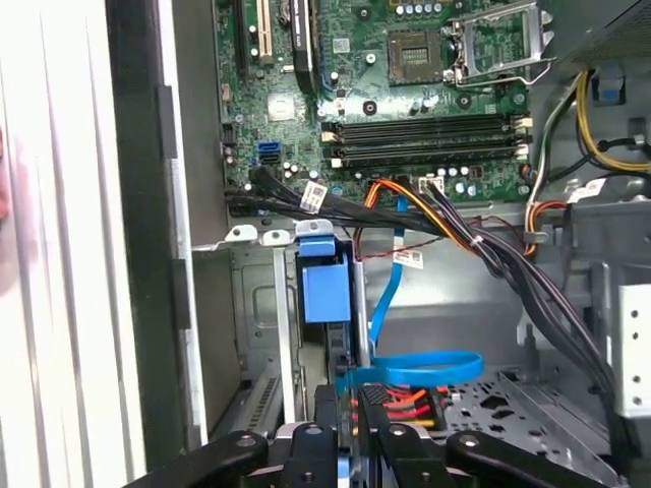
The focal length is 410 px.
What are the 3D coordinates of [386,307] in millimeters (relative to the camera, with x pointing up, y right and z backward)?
(-41, 44, -280)

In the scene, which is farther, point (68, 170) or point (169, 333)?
point (68, 170)

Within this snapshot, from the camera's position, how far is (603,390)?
0.210m

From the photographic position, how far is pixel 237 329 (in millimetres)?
346

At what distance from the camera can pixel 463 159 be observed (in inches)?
12.50

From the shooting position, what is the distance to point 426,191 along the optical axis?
296mm

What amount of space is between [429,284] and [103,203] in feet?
0.962

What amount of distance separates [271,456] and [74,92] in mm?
372

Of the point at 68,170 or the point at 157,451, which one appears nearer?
the point at 157,451

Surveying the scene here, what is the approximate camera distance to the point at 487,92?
31.9 centimetres

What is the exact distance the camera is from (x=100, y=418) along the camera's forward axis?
0.362m

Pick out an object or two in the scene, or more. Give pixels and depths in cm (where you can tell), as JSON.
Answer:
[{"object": "looped blue data cable", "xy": [428, 363]}, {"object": "motherboard", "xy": [428, 102], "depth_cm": 31.5}, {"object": "red-orange-yellow power lead", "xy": [392, 404]}, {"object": "case side wall", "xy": [141, 254], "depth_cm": 17.4}, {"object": "blue carrier", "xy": [327, 290], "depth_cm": 18.9}]

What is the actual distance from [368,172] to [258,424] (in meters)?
0.199

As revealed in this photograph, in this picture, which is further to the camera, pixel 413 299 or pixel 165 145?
pixel 413 299

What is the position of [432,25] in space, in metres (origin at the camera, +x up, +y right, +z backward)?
(0.177, 0.087, -0.318)

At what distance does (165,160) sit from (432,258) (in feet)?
0.783

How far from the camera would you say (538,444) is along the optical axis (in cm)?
23.7

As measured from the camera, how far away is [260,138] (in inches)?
12.82
